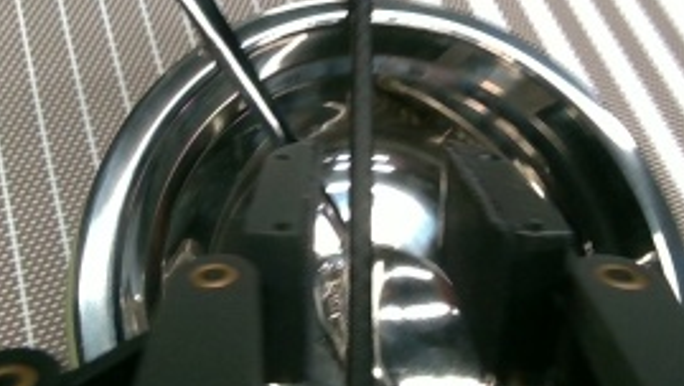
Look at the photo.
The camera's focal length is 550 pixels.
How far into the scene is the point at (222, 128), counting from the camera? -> Approximately 13.3 cm
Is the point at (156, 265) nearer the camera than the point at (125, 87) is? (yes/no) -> Yes
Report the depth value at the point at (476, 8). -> Approximately 21.4 cm
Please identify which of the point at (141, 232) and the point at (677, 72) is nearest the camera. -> The point at (141, 232)
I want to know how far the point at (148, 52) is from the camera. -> Approximately 17.8 cm
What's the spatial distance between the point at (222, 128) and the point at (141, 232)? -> Approximately 3.3 cm
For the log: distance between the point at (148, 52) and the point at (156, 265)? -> Approximately 9.6 cm
